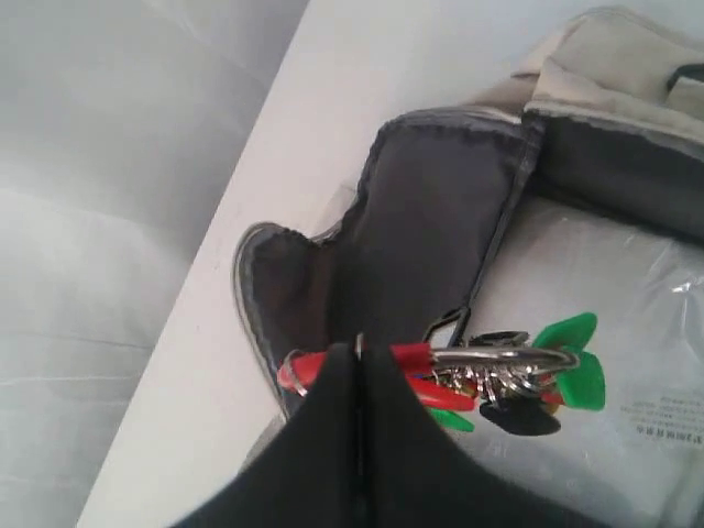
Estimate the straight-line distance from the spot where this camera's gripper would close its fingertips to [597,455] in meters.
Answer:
0.294

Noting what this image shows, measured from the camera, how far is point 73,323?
2.196 ft

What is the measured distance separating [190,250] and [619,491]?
1.978 feet

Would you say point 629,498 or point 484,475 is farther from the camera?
point 629,498

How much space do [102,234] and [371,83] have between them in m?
0.369

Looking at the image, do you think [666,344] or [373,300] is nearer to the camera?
[666,344]

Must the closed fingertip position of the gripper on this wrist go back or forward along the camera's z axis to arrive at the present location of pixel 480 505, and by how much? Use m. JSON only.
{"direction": "back", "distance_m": 0.057}

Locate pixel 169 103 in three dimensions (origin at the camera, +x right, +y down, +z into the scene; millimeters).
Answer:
(-222, -167, 669)

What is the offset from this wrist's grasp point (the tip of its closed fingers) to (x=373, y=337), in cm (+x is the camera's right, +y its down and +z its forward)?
(1.7, 4.7, 31.9)

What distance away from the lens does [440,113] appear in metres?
0.441

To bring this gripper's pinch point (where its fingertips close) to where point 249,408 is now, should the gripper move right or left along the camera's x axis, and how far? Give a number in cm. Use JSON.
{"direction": "left", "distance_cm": 11.0}

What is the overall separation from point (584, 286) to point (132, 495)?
21.54 inches

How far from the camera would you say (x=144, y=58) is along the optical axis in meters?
0.626

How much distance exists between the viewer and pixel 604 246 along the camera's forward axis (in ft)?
1.281

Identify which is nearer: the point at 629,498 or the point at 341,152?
the point at 629,498

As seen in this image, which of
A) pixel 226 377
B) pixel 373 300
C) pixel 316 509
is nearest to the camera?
pixel 316 509

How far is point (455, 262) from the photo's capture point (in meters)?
0.392

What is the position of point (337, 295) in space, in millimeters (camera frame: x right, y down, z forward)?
(-12, 50, 488)

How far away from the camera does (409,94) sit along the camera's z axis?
0.587m

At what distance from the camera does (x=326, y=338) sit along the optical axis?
0.466 meters

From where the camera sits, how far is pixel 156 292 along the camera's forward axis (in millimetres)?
750

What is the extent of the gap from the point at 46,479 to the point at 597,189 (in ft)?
2.440

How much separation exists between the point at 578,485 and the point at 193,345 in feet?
1.461

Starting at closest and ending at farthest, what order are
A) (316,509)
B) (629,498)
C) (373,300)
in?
(316,509)
(629,498)
(373,300)

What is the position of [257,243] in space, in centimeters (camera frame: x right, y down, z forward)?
(-7.0, 0.3, 40.8)

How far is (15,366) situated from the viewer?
2.073 feet

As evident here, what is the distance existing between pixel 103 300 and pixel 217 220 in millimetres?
177
